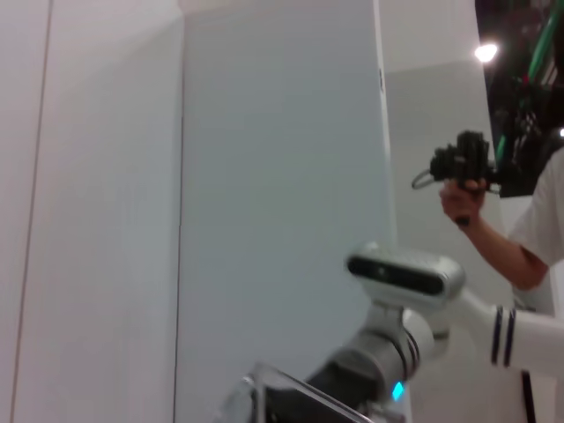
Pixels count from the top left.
* **pixel x=231, y=67 depth estimate:** 100.8 centimetres
* **lens-to-pixel x=203, y=65 distance:** 102.3 centimetres
* **est. distance pixel x=153, y=342 to pixel x=86, y=126:** 34.3 centimetres
* **camera-to-pixel x=268, y=173 distance:** 93.5 centimetres
* **range to pixel x=86, y=126:** 71.3 centimetres
* **pixel x=203, y=65 → pixel x=231, y=67 length:** 5.7 centimetres
* **Euclidean distance pixel x=145, y=39 to pixel x=225, y=244:** 36.8 centimetres
* **estimated depth of pixel x=145, y=39:** 89.9 centimetres
